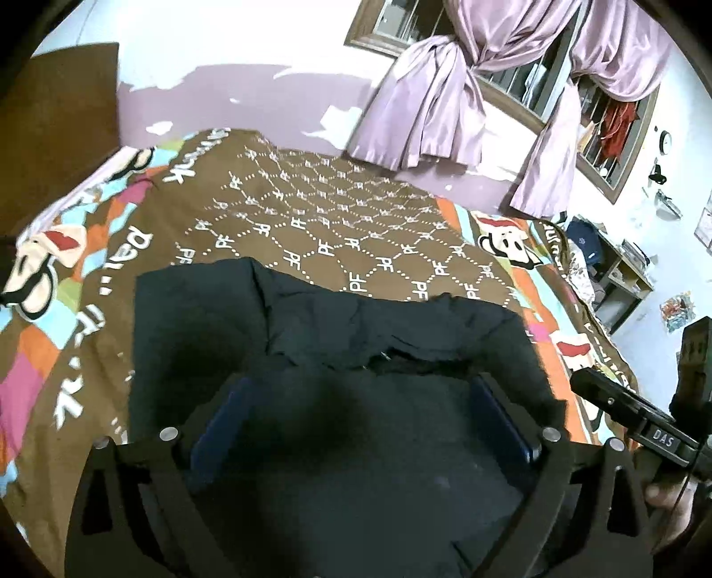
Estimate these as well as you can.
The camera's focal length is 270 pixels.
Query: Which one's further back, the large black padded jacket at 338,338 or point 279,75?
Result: My answer is point 279,75.
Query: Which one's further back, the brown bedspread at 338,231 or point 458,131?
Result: My answer is point 458,131.
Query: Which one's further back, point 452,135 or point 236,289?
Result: My answer is point 452,135.
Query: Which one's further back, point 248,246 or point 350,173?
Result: My answer is point 350,173.
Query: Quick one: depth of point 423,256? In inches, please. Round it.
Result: Around 19 inches.
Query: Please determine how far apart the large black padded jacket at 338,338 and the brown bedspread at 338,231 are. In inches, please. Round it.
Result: About 11 inches, straight-line.
